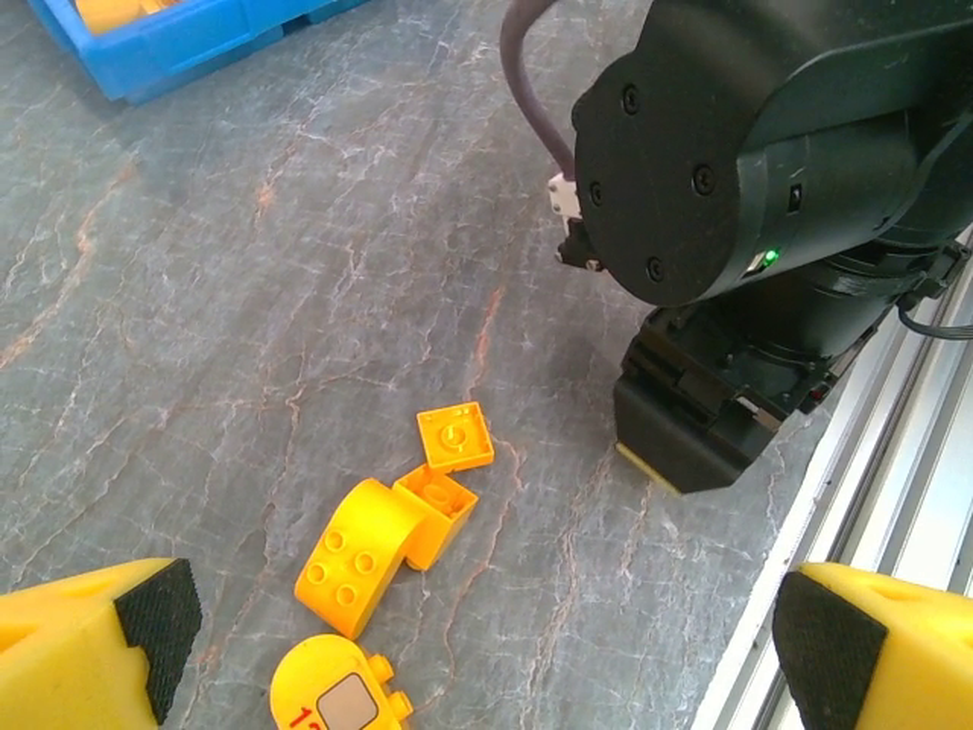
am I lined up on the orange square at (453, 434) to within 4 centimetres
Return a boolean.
false
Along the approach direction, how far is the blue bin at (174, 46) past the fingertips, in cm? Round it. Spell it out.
thirty-eight centimetres
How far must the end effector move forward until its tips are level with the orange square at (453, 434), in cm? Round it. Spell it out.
eighteen centimetres
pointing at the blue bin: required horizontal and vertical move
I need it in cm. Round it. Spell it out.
left twenty-one centimetres / up nine centimetres
